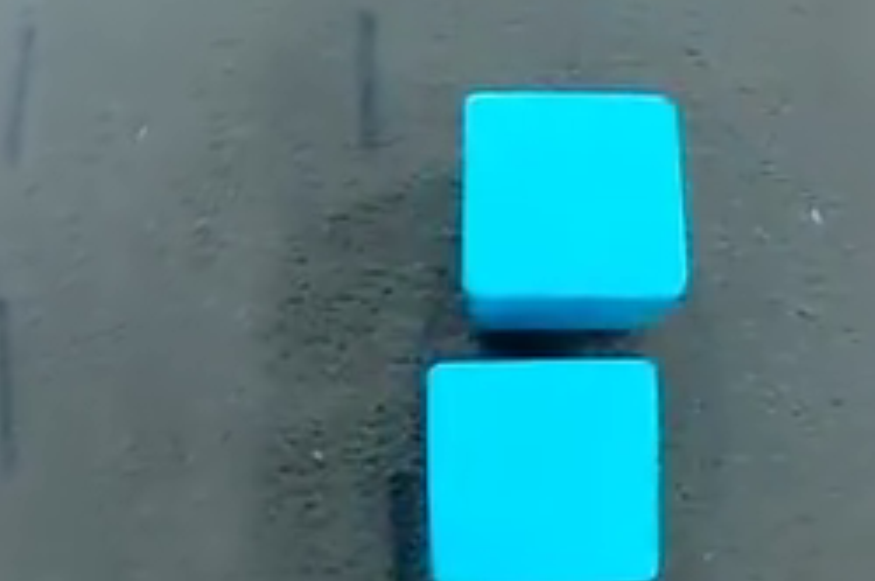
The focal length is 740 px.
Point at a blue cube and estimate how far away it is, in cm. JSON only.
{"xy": [572, 176], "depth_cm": 9.7}
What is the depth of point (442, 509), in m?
0.095
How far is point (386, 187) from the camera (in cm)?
12.7
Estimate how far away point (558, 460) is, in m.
0.095
